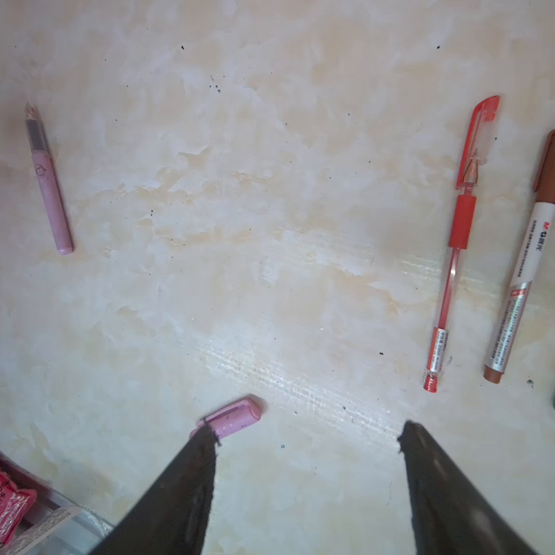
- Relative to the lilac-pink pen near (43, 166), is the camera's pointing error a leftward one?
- no
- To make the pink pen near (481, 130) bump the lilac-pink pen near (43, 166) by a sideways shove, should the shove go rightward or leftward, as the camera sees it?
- leftward
